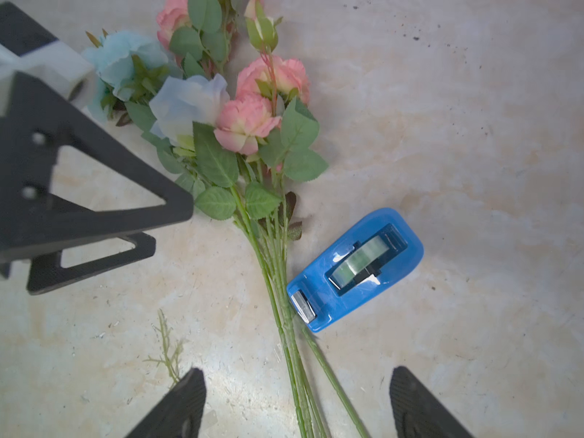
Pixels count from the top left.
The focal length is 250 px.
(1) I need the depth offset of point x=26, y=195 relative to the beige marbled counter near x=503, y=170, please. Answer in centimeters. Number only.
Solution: -12.3
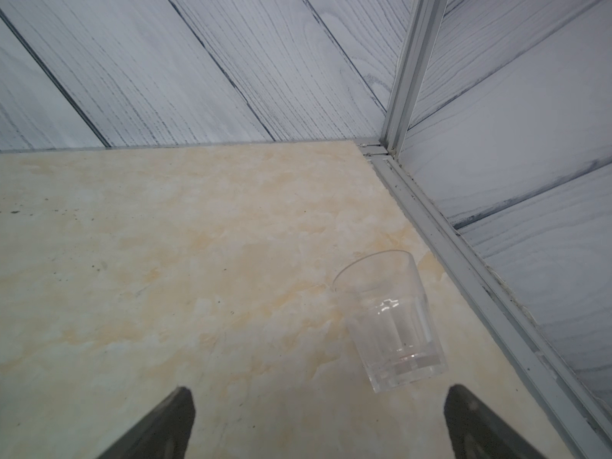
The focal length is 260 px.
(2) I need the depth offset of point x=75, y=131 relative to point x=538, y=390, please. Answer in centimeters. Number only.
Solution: 15.5
